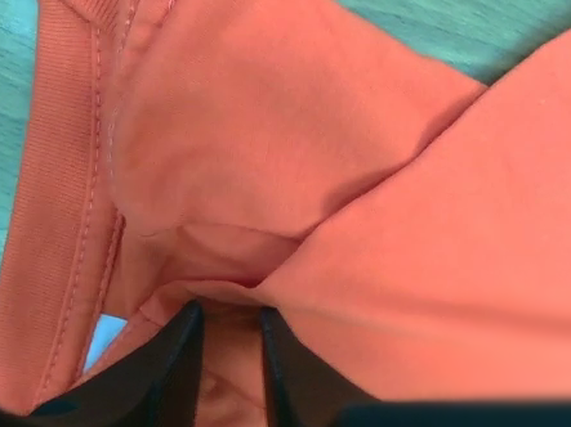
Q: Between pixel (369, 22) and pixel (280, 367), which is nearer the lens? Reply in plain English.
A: Pixel (280, 367) is in front.
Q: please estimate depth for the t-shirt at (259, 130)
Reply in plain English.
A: The t-shirt at (259, 130) sits about 0.133 meters away.
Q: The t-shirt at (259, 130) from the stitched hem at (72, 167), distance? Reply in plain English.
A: Approximately 0.049 meters.
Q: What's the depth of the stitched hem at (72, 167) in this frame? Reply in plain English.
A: The depth is 0.128 meters.
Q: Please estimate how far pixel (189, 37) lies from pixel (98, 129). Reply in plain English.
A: Roughly 0.033 meters.
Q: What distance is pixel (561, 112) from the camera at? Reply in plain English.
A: Roughly 0.157 meters from the viewpoint.
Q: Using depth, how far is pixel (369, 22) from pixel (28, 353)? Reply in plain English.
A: Close to 0.133 meters.
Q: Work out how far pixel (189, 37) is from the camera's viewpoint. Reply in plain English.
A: 0.122 meters, roughly.
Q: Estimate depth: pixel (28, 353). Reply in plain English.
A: I'd estimate 0.136 meters.
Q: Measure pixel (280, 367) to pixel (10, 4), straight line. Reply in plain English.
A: Around 0.108 meters.
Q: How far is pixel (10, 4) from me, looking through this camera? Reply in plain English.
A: Depth: 0.122 meters.
